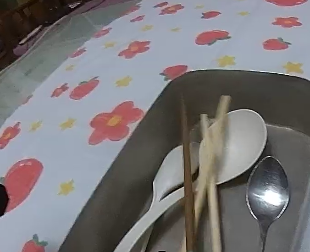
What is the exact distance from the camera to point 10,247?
23.8cm

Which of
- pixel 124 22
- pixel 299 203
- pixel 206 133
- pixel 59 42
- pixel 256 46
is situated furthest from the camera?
pixel 59 42

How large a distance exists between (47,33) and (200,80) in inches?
31.36

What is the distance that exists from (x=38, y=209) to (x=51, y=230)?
38 millimetres

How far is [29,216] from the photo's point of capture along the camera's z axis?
261mm

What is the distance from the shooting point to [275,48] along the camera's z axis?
12.85 inches

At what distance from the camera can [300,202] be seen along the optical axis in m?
0.170

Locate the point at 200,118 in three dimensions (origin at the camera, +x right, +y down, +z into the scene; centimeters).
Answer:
(4.1, -0.7, 25.4)

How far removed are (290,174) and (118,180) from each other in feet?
0.408

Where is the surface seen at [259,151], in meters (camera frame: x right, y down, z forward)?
(0.071, 0.016, 0.185)

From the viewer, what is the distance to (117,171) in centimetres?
18.9

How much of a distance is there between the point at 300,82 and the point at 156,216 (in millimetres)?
139

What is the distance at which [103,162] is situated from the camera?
0.275 m

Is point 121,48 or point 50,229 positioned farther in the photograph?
point 121,48

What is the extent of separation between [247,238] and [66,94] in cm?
35.2

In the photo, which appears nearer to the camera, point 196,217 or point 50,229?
point 196,217

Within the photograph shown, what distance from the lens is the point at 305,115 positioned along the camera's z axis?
19.7 cm

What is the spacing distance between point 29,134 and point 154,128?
0.245m

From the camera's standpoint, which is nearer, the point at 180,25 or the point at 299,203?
the point at 299,203

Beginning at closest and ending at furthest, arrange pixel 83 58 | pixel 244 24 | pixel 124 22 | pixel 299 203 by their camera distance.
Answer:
pixel 299 203 → pixel 244 24 → pixel 83 58 → pixel 124 22

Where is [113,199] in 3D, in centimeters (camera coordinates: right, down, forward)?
(-2.8, 4.9, 18.6)

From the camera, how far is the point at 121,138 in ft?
0.963

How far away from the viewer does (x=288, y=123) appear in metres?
0.218
